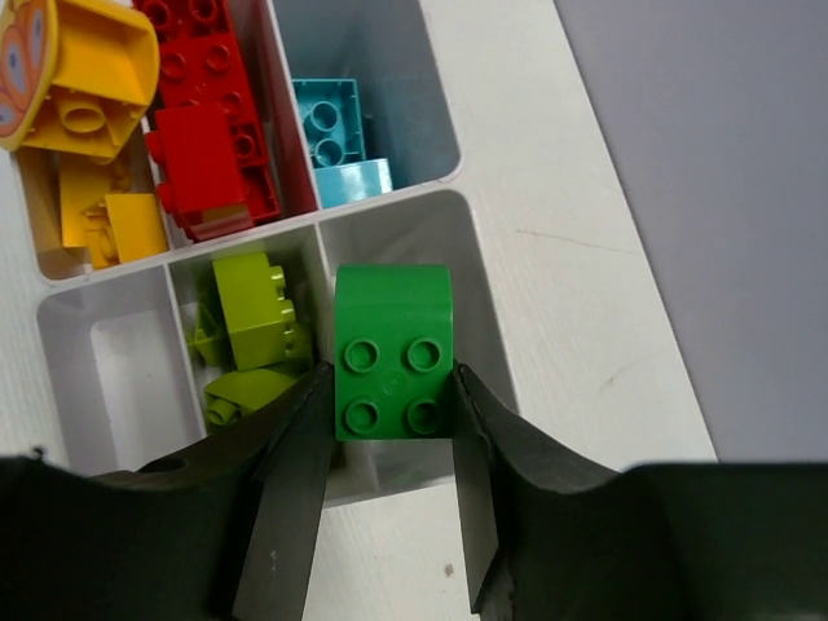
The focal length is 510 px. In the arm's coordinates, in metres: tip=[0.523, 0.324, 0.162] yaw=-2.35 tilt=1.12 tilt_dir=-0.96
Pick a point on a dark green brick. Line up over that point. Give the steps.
Dark green brick: pixel (395, 353)
Spot straight below the gripper: (392, 374)
Error right in the picture ≈ -0.003 m
Error up in the picture ≈ 0.004 m
Picture right, in the arm's axes = (cos(yaw), sin(yaw)) = (cos(-2.35), sin(-2.35)) = (-0.703, -0.711)
Picture up, in the arm's axes = (-sin(yaw), cos(yaw)) = (0.711, -0.703)
Move = error right * picture right + error up * picture up = -0.003 * (-0.703, -0.711) + 0.004 * (0.711, -0.703) = (0.005, -0.001) m
Goal = tip + move = (0.523, 0.324) + (0.005, -0.001) = (0.528, 0.323) m
Distance to move = sqrt(0.005^2 + (-0.001)^2) = 0.005 m
Lined up already (within 0.02 m)? 0.005 < 0.02, so yes
